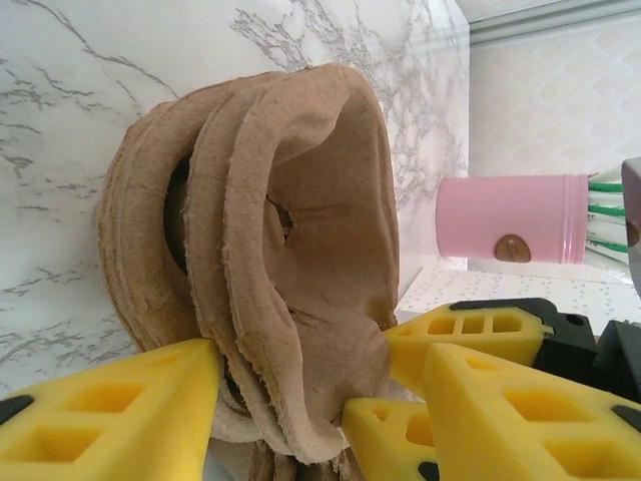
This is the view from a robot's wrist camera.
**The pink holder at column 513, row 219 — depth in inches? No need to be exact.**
17

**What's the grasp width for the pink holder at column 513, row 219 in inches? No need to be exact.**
4

